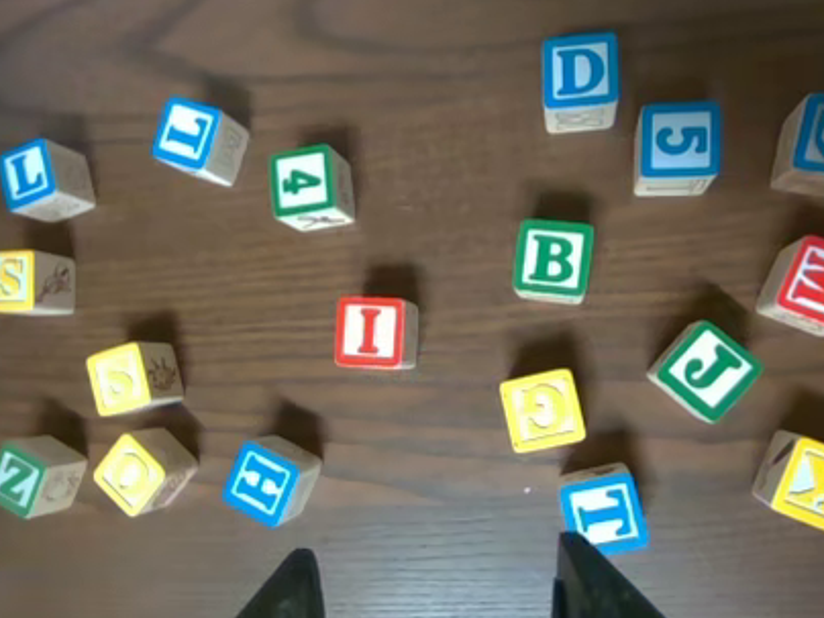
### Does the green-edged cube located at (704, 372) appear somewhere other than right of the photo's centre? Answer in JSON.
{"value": "no"}

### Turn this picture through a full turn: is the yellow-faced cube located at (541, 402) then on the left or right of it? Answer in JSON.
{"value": "right"}

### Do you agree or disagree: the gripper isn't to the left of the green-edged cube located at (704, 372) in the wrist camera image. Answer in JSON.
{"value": "disagree"}

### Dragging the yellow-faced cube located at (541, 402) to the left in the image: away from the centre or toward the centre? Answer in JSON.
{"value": "toward the centre"}

